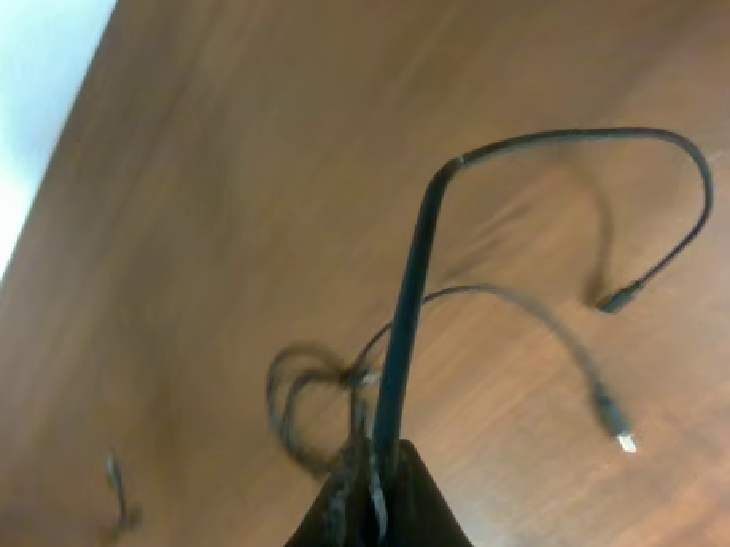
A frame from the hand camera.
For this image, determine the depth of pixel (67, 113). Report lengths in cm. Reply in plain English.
The camera is separated from pixel (67, 113) by 55.0 centimetres.
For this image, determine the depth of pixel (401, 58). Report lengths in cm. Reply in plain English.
The camera is separated from pixel (401, 58) by 39.8 centimetres.
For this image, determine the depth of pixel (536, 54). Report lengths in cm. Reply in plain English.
The camera is separated from pixel (536, 54) by 35.8 centimetres.
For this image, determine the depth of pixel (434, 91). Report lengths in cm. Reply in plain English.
The camera is separated from pixel (434, 91) by 39.1 centimetres.
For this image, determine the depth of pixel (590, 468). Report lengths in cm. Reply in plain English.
The camera is separated from pixel (590, 468) by 39.0 centimetres.
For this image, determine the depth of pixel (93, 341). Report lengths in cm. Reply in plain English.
The camera is separated from pixel (93, 341) by 59.5 centimetres.
